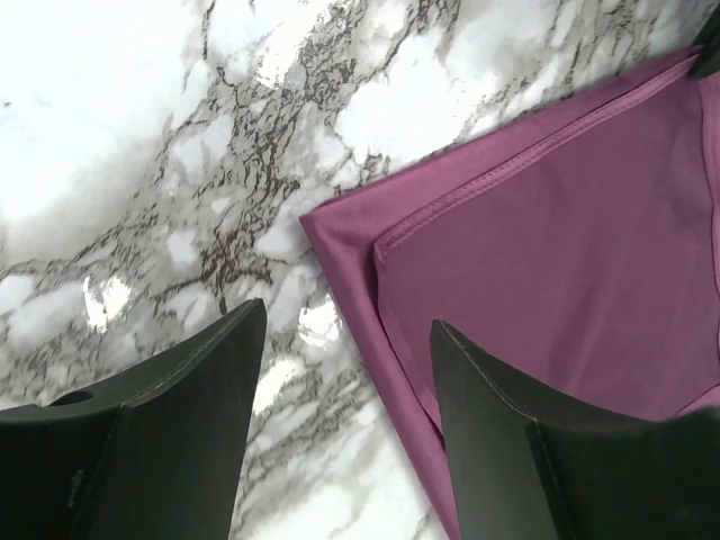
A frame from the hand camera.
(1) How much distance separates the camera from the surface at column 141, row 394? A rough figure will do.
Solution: Somewhere near 3 inches.
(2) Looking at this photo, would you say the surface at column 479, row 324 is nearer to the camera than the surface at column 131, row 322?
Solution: No
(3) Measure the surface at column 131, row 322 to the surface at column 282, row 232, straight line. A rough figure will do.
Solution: I get 3 inches.
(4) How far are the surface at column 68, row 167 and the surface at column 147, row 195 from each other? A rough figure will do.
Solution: Roughly 1 inch.
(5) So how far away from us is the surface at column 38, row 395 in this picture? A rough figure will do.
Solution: The surface at column 38, row 395 sits about 7 inches away.
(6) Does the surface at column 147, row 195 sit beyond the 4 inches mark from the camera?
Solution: Yes
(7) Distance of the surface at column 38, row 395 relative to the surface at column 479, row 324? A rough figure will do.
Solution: Estimated: 8 inches.
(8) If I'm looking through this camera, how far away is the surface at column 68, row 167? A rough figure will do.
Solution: The camera is 6 inches from the surface at column 68, row 167.
